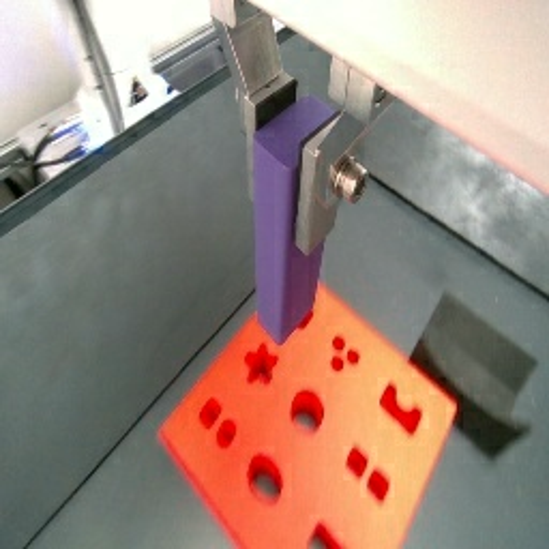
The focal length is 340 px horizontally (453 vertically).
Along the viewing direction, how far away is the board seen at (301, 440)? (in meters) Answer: Close to 0.348 meters.
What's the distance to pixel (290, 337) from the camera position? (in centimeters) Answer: 40.4 centimeters or so.
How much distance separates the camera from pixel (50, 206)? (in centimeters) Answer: The camera is 35.3 centimeters from pixel (50, 206).
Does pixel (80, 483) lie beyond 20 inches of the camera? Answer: no
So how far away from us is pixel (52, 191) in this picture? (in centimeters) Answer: Its depth is about 35.8 centimeters.
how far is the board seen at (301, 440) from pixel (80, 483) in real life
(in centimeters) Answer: Approximately 25.0 centimeters.
